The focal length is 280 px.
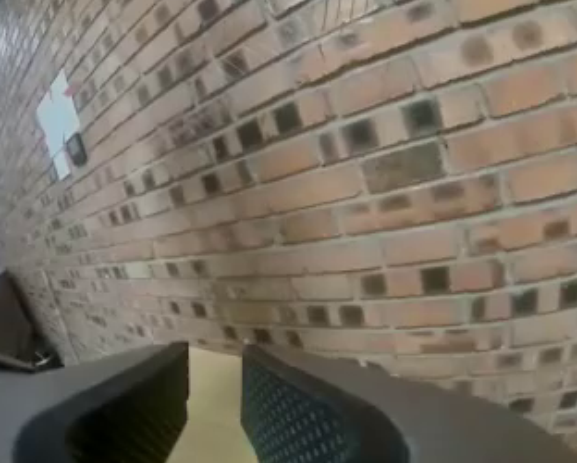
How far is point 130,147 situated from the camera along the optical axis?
0.588 meters

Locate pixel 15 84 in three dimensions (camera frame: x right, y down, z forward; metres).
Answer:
(-1.156, -0.648, 0.738)

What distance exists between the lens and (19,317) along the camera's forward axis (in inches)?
69.30

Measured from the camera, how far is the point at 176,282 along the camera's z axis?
0.694 meters

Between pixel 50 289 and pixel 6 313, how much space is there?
117.3 centimetres

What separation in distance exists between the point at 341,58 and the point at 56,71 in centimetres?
88.0

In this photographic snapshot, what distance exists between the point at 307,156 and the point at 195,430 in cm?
55.5

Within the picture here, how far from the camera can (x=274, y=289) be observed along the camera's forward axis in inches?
22.42

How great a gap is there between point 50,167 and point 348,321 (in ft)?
3.685

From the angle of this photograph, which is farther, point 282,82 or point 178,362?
point 282,82

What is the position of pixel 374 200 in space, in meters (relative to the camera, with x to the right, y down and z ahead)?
(0.132, -0.045, 0.433)

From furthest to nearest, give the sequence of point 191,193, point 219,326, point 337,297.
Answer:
point 219,326
point 191,193
point 337,297

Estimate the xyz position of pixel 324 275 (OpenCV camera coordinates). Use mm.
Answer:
(65, 78, 512)

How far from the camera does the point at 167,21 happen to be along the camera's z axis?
42.9 cm

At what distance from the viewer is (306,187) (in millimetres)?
467

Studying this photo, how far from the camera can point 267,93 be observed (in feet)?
1.405

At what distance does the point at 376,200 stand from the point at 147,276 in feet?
2.149

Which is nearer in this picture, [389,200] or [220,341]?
[389,200]

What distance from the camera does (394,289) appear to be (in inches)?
18.55

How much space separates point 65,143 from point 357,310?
0.972 metres

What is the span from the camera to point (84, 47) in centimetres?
52.6

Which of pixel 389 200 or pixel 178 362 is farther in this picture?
pixel 389 200

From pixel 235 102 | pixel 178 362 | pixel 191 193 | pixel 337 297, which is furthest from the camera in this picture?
pixel 191 193
